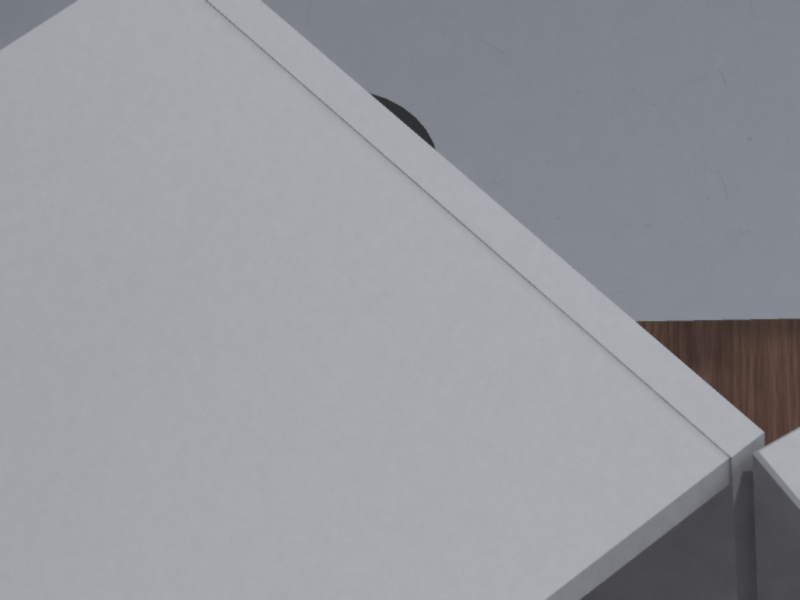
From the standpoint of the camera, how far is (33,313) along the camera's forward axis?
2.216ft

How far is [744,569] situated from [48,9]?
1699mm

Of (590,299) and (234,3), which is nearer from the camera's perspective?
(590,299)

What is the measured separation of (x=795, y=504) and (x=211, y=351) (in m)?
0.14

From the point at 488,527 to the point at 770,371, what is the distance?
420mm

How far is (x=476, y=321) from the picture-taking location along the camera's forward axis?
2.165 feet

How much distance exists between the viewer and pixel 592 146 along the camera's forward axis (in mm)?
2157

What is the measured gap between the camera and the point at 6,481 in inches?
25.49

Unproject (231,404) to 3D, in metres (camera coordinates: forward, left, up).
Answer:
(0.653, 0.037, -0.023)

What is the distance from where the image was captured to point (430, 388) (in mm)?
650

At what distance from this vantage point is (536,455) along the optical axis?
63.6 centimetres

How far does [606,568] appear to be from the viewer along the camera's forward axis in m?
0.62

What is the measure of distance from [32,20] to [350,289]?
166.6 cm

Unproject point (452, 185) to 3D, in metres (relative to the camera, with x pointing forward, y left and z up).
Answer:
(0.684, -0.012, 0.026)

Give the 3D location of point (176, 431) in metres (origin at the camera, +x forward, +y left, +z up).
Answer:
(0.651, 0.049, -0.029)

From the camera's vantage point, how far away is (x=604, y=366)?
64.8 centimetres

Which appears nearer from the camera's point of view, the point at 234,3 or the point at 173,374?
the point at 173,374

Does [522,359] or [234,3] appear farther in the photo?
[234,3]

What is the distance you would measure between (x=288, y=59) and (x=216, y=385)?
0.316ft

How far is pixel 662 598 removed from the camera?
713mm

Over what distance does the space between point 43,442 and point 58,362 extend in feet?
0.07
